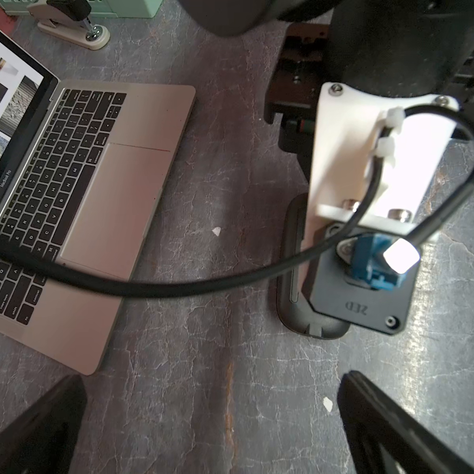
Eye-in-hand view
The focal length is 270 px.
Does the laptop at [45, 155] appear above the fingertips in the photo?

Yes.

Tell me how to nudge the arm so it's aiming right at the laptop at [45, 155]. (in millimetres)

Left by 213 millimetres, up by 19 millimetres.

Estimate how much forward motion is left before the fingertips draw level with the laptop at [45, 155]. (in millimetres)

283 millimetres.

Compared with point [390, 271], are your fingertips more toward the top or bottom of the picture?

Bottom.

